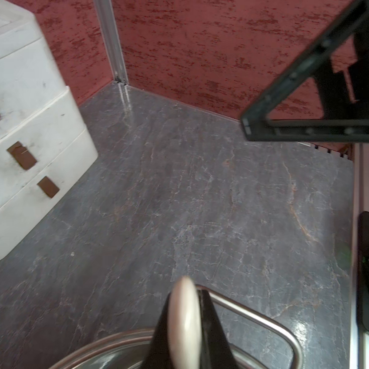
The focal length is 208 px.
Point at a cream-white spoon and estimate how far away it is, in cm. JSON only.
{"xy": [184, 319], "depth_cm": 7.4}
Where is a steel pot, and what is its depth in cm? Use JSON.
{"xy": [104, 348], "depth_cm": 14.7}
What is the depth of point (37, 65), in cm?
30.2
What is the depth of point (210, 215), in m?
0.398
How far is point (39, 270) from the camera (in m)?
0.336
